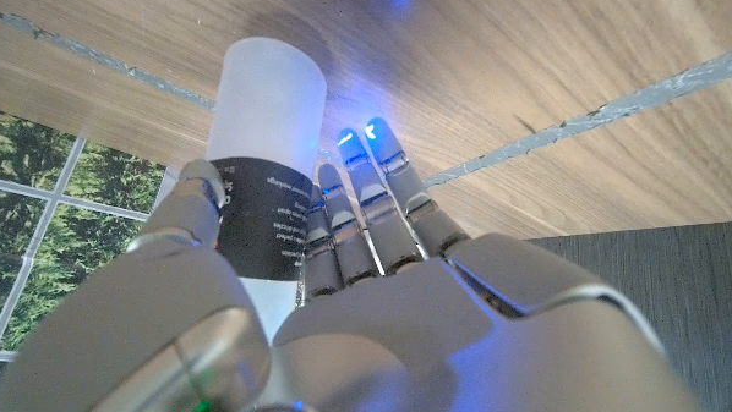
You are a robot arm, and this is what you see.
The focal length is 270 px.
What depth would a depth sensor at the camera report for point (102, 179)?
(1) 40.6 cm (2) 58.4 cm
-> (1) 40.6 cm
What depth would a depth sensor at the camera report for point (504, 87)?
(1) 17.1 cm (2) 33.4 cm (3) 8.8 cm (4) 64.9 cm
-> (1) 17.1 cm
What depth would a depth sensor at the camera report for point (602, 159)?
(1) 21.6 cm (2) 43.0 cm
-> (1) 21.6 cm
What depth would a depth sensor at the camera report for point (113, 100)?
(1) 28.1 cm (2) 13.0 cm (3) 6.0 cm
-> (1) 28.1 cm
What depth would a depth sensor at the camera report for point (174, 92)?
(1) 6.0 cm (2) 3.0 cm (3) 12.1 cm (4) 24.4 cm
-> (4) 24.4 cm
